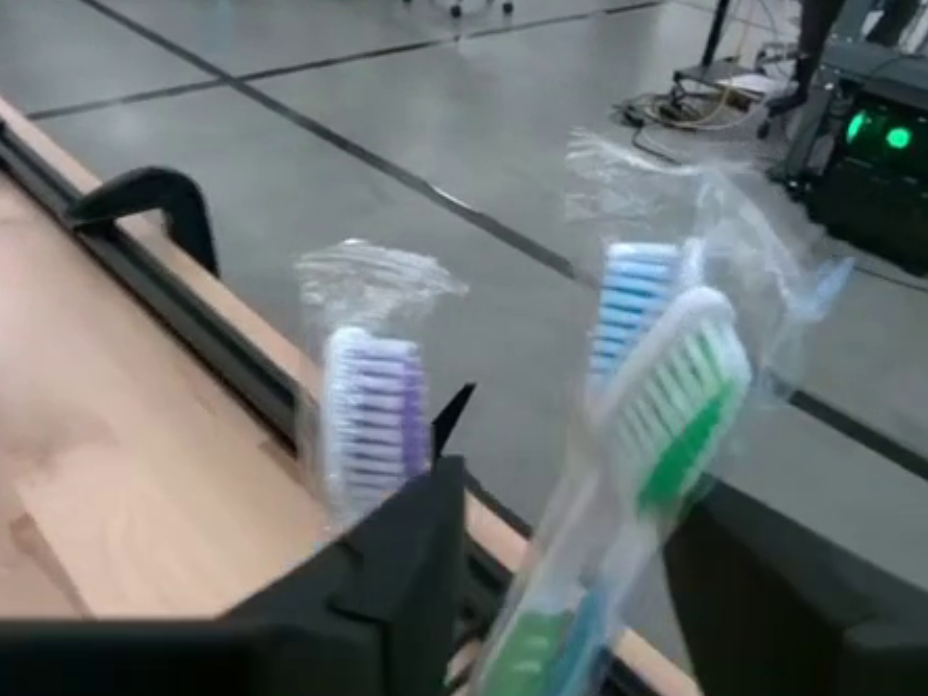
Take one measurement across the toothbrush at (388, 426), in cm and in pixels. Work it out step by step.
True size ≈ 1.7 cm
Endpoints: (320, 426), (427, 426)
Size in the image = 427 - 320 = 107 px
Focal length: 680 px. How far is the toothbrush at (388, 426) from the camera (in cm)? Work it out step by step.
Distance from the camera = focal length · true size / size in the image = 680 · 1.7 / 107 = 10.8 cm
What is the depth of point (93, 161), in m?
2.209
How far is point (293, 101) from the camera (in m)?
2.769
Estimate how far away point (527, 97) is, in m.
3.110
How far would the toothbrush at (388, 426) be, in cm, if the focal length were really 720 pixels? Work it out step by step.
Distance from the camera = focal length · true size / size in the image = 720 · 1.7 / 107 = 11.4 cm
